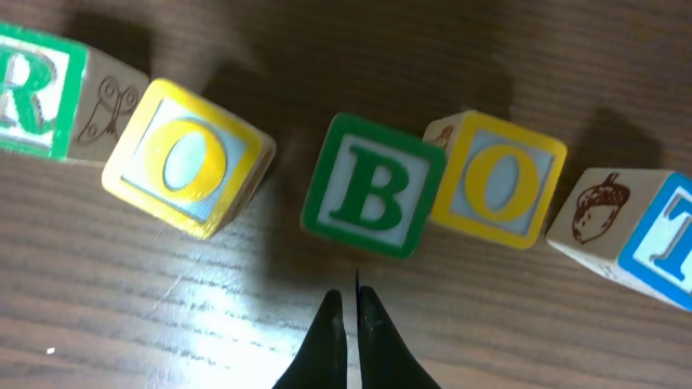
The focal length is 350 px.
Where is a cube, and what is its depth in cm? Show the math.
Location: (505, 163)
Opposite edges: (465, 231), (503, 121)
Size in the image = √((503 - 465)² + (231 - 121)²) = 116 px
Real size ≈ 3.0 cm
Depth = focal length × real size / size in the image = 350 × 3.0 / 116 = 9.1 cm
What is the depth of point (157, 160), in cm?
8.3
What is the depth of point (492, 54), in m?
0.117
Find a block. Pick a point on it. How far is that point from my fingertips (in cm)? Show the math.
Where the fingertips would meet: pixel (341, 321), depth ≈ 9.5 cm
Block: pixel (190, 158), depth ≈ 8.4 cm
Forward = object depth - fingertip depth = 8.4 - 9.5 = -1.1 cm
Right of the fingertips ≈ -3.6 cm
Down from the fingertips ≈ -4.3 cm
Straight-line distance = √(forward² + right² + down²) = √((-1.1)² + (-3.6)² + (-4.3)²) = 5.7 cm
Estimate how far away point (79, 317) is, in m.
0.115
